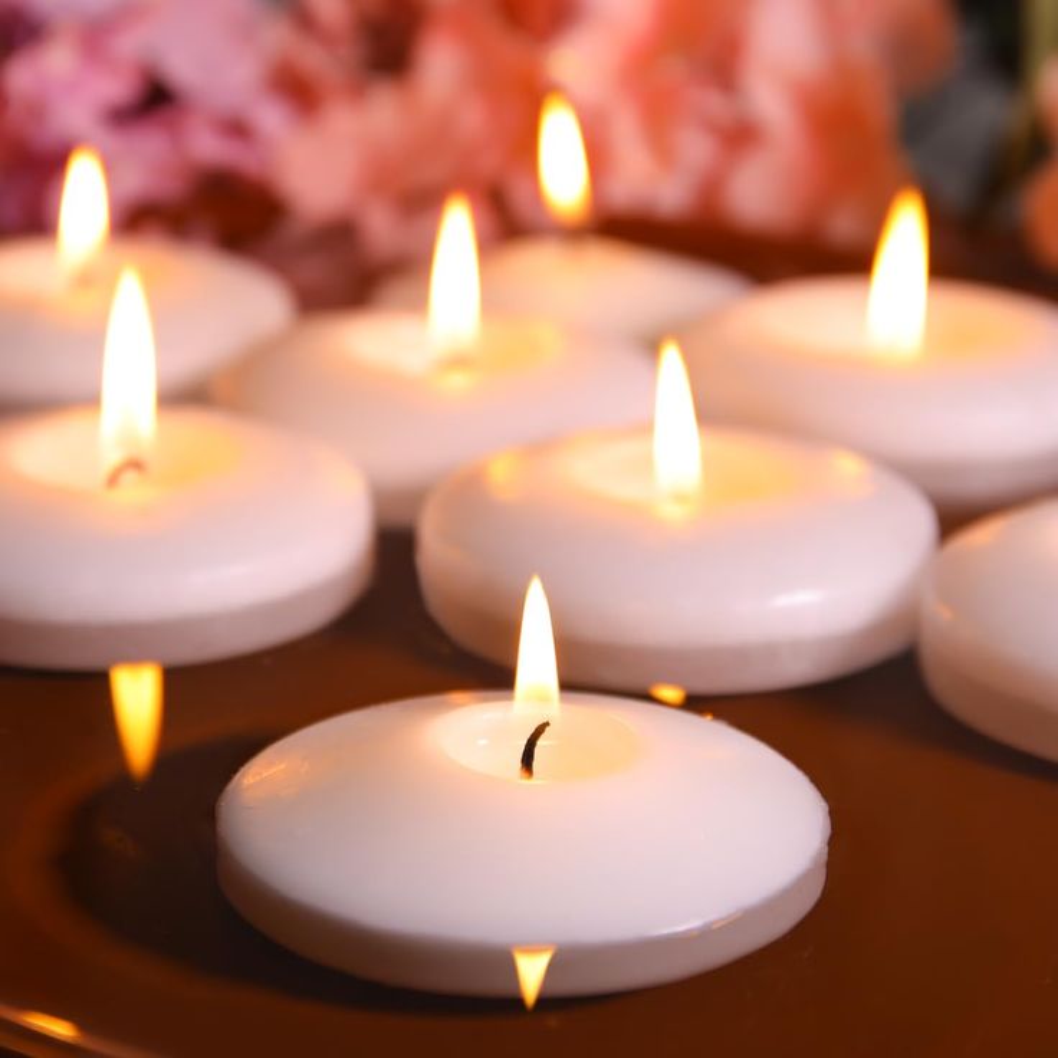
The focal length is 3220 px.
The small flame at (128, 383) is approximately 0.2 inches in width.
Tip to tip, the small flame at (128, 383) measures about 0.8 inches.
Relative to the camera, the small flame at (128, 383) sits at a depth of 11.7 inches.
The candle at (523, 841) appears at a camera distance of 9.1 inches.
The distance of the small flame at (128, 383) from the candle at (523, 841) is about 3.3 inches.
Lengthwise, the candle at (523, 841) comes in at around 1.7 inches.
